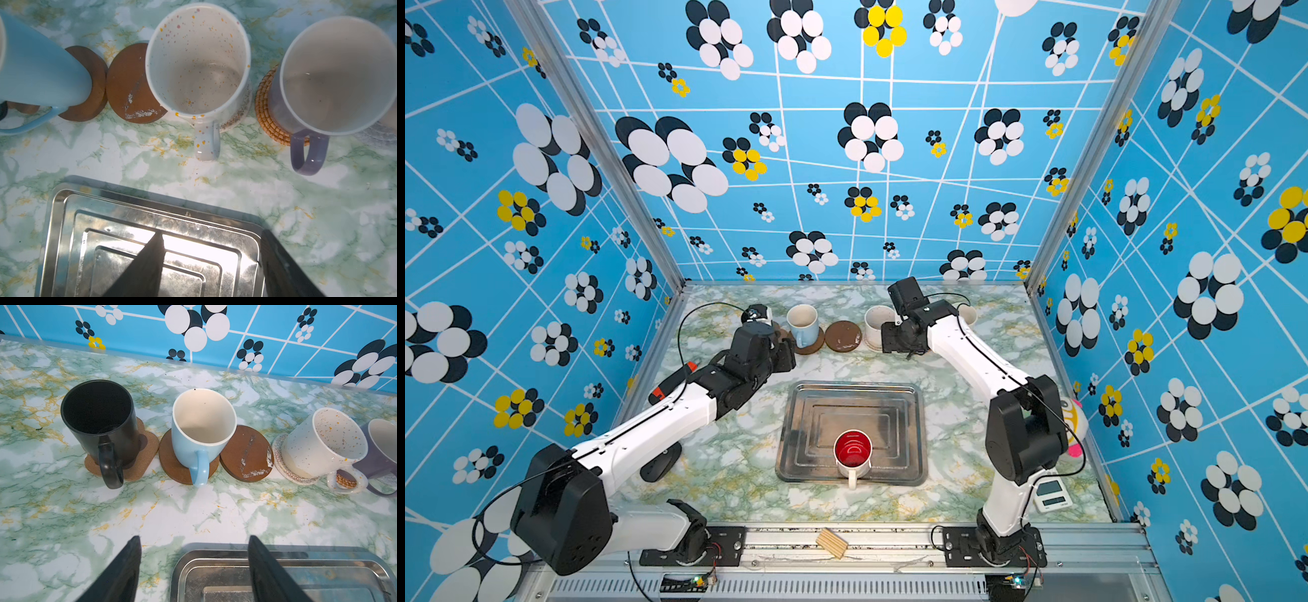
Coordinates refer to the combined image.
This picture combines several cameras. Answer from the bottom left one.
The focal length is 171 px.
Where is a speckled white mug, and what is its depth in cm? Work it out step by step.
Pixel: (321, 442)
Opposite edges: (319, 476), (346, 415)
Size in pixels = √((346 - 319)² + (476 - 415)²) = 67 px
Physical size ≈ 10.5 cm
Depth = focal length · physical size / size in pixels = 171 · 10.5 / 67 = 26.8 cm
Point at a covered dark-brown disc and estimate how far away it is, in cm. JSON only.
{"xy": [171, 465], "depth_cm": 28.8}
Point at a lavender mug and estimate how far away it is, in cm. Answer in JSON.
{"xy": [388, 447], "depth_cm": 32.0}
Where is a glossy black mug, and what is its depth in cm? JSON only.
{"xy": [99, 421], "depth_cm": 26.5}
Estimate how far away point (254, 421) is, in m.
0.379
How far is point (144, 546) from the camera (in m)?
0.239
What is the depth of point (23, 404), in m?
0.304
